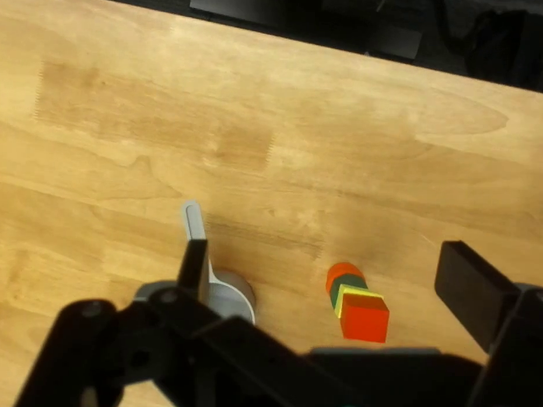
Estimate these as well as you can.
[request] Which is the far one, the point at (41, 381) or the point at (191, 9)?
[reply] The point at (191, 9)
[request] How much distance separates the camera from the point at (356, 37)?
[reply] 114.2 cm
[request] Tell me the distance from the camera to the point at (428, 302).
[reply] 48.4 cm
